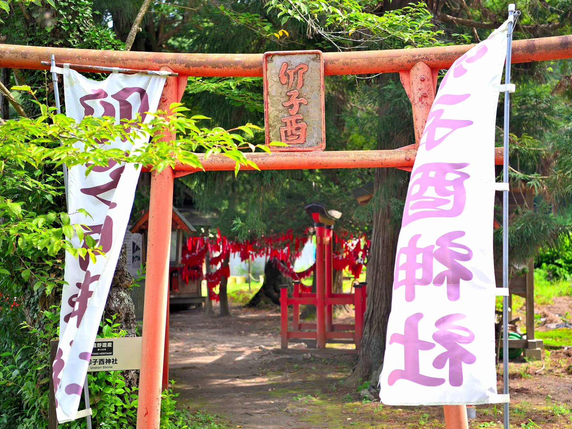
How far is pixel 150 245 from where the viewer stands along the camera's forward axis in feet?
14.0

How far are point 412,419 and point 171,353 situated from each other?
5.80 metres

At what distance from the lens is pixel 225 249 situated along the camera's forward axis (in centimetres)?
1482

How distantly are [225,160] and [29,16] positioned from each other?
2.51 metres

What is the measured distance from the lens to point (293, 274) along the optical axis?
14.8 metres

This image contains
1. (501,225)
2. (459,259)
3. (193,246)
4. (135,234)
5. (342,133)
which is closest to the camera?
(459,259)

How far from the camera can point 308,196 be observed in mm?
13269

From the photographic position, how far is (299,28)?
7288 mm

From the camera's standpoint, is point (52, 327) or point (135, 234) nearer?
point (52, 327)

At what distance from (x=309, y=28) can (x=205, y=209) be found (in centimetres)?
805

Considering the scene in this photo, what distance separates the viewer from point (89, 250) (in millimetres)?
3151

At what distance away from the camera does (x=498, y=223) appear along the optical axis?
7360 millimetres

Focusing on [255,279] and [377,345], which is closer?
[377,345]

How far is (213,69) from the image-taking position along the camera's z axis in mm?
4341

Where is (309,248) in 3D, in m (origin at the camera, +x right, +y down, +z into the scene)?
(1.12, 1.58, 25.87)

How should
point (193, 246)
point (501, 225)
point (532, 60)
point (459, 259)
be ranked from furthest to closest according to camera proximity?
point (193, 246)
point (501, 225)
point (532, 60)
point (459, 259)

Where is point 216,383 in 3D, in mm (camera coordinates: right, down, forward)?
(-1088, 2652, 8690)

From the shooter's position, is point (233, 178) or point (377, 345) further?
point (233, 178)

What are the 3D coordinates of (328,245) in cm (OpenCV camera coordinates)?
(83, 61, 1081)

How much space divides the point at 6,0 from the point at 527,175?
5.74 m

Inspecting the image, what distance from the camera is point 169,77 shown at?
4368mm

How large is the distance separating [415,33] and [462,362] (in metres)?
3.79

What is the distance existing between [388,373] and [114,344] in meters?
2.27
